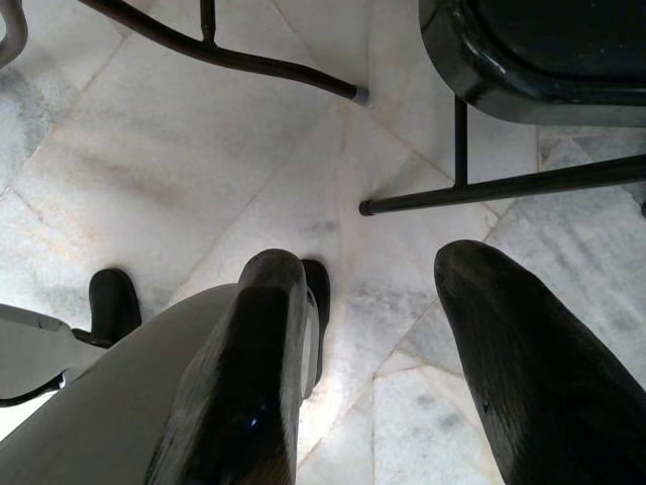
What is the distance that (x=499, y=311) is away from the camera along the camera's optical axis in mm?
71

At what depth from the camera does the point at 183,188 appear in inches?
24.95

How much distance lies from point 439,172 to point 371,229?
13.7cm

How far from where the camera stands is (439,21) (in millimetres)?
226

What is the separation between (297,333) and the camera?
0.270 feet

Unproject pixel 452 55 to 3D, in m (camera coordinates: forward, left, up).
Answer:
(0.227, -0.073, 0.103)

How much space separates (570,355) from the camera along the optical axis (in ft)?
0.201

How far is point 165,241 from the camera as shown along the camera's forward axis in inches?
24.98

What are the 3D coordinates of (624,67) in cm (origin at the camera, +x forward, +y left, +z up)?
(21.6, -16.1, 9.1)

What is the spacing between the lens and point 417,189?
627 millimetres

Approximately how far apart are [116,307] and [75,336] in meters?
0.167

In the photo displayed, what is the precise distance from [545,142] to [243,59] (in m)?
0.471

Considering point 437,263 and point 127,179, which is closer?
point 437,263

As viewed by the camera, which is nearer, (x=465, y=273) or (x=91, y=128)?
(x=465, y=273)

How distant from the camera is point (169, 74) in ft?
2.069

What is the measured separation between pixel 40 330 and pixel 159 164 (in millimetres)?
321

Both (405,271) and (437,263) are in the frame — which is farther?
(405,271)

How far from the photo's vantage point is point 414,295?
2.066ft

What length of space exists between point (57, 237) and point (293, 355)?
0.702 m

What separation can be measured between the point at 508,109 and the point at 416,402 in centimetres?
51.4

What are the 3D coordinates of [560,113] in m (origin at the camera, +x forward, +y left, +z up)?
(0.233, -0.137, 0.072)
